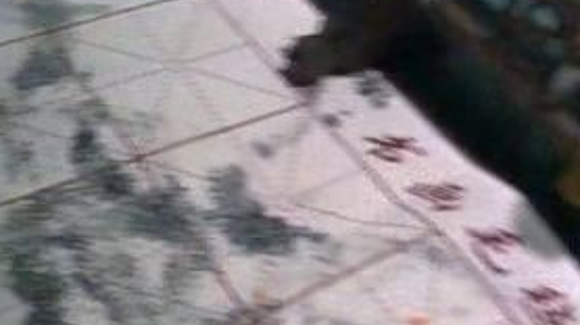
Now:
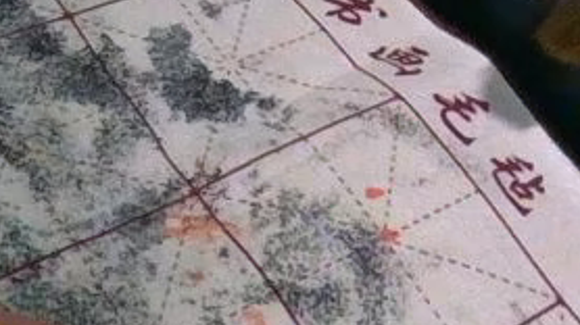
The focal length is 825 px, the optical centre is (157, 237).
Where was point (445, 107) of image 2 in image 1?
[481, 240]
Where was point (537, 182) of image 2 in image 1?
[567, 311]
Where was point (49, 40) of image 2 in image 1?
[121, 181]
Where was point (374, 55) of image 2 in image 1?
[414, 191]
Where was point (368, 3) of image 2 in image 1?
[406, 142]
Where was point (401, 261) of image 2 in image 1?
out of view
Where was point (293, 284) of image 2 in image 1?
out of view
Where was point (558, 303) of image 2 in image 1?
out of view
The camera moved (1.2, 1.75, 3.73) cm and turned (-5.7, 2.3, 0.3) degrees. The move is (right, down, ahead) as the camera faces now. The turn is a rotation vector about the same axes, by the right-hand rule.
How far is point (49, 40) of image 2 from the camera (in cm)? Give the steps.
Same point in image 1: (121, 181)
Lens distortion: small
With the camera's turn undone = (121, 181) rotated by (5.7, -2.3, -0.3) degrees = (87, 98)
Shift in y = 98 - 40 = 58 px
Pixels from centre = 98 - 237 = -139 px
Depth = (focal length * move down - pixels from centre * move ahead) / shift = (825 * 1.75 - (-139) * 3.73) / 58 = (1443.75 - (-518.47)) / 58 = 1962.22 / 58 = 33.8 cm
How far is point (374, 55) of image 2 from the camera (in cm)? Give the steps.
Same point in image 1: (414, 191)
Lens distortion: small
With the camera's turn undone = (414, 191) rotated by (5.7, -2.3, -0.3) degrees = (380, 108)
Shift in y = 108 - 55 = 53 px
Pixels from centre = 108 - 237 = -129 px
Depth = (focal length * move down - pixels from centre * move ahead) / shift = (825 * 1.75 - (-129) * 3.73) / 53 = (1443.75 - (-481.17)) / 53 = 1924.92 / 53 = 36.3 cm
